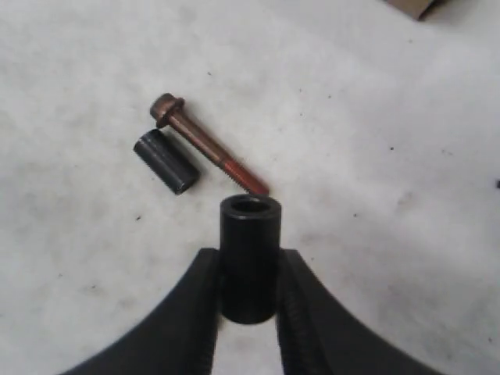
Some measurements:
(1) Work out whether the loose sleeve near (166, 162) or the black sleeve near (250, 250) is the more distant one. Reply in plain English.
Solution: Checking the loose sleeve near (166, 162) against the black sleeve near (250, 250), the farther from the camera turns out to be the loose sleeve.
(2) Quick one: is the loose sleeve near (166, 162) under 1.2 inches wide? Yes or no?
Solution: Yes.
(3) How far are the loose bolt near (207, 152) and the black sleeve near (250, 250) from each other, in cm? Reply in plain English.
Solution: Measured in 3D, the distance from the loose bolt near (207, 152) to the black sleeve near (250, 250) is 9.0 centimeters.
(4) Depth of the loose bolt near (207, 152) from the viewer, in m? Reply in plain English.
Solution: The loose bolt near (207, 152) has a depth from the camera of 0.187 meters.
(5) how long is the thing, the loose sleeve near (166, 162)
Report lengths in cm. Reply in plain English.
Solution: From one end to the other, the loose sleeve near (166, 162) is roughly 3.4 centimeters.
